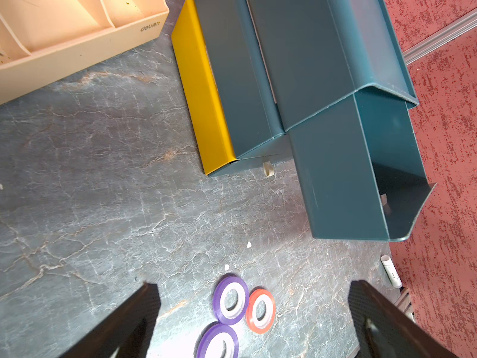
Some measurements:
the purple tape roll at (228, 317) left-right relation to gripper: left
axial distance tip to the purple tape roll at (228, 317) (centimetres): 9.2
the yellow strip at (200, 88) lateral side: left
the yellow strip at (200, 88) up/down offset (gripper frame) (centimetres; positive means up): 6.7
